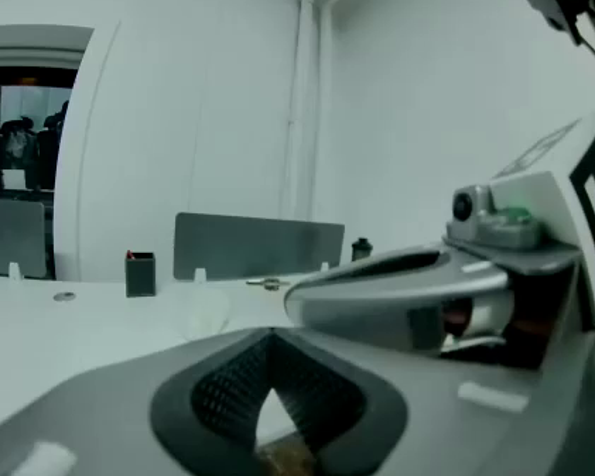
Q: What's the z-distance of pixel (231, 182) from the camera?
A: Estimated at 37 inches.
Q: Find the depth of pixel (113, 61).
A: 19 inches, roughly.
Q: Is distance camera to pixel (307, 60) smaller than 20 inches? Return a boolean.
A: false
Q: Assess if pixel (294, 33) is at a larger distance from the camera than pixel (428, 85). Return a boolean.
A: true
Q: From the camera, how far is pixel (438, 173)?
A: About 34 inches from the camera.
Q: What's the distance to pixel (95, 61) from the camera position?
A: 17 inches from the camera.
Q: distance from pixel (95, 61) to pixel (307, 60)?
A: Just about 44 inches.
